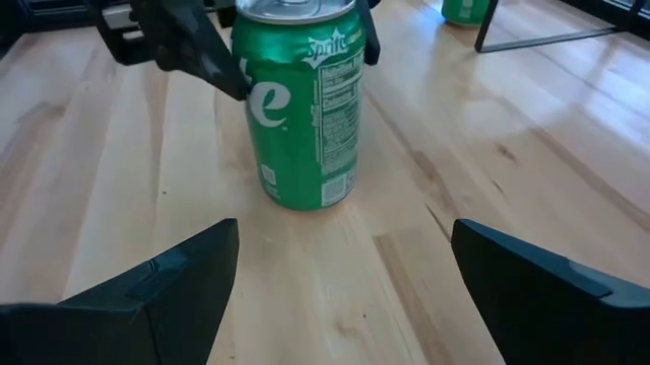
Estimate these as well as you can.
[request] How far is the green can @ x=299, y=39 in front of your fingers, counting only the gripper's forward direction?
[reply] 62mm.
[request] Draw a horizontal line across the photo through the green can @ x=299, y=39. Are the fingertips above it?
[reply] No.
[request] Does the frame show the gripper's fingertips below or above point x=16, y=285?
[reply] Above.
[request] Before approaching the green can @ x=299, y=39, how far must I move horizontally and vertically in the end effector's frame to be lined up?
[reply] Left 22mm; up 63mm.
